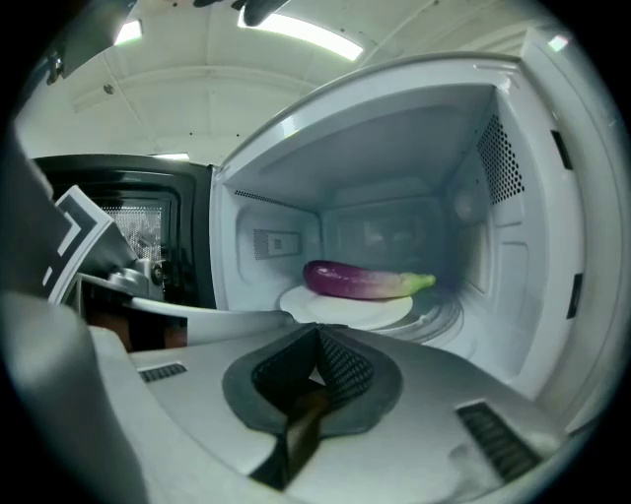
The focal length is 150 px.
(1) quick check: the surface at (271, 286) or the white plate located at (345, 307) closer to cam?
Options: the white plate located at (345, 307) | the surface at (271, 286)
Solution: the white plate located at (345, 307)
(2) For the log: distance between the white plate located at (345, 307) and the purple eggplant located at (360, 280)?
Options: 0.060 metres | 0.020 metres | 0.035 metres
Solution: 0.035 metres
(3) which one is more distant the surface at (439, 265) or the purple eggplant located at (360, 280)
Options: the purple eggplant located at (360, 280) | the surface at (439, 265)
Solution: the surface at (439, 265)
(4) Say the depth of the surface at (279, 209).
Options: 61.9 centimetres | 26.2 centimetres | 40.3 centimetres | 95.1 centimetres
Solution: 26.2 centimetres
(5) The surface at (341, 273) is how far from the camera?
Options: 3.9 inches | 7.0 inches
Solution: 7.0 inches
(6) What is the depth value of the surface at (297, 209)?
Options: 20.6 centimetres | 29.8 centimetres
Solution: 29.8 centimetres
